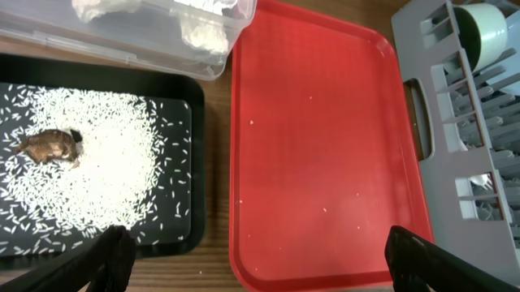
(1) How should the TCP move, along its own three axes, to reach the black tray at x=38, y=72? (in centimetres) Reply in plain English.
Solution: 22.1 cm left, 2.4 cm up and 19.4 cm forward to reach the black tray at x=38, y=72.
